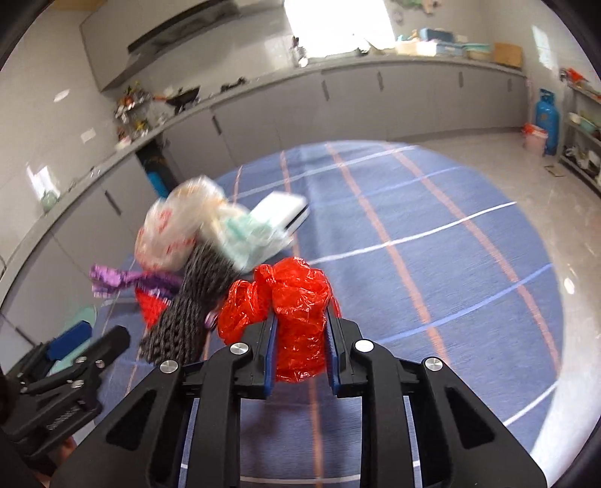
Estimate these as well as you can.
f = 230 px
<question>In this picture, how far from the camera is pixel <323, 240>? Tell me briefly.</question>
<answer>The image puts pixel <323, 240> at a depth of 0.24 meters.</answer>
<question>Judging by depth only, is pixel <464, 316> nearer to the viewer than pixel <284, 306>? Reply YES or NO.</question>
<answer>NO.</answer>
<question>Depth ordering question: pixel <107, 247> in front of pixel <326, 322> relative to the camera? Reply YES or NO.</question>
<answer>NO.</answer>
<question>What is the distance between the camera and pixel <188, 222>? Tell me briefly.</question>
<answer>The camera is separated from pixel <188, 222> by 0.21 meters.</answer>
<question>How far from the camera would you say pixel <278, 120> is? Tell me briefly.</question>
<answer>The distance from the camera to pixel <278, 120> is 1.51 meters.</answer>
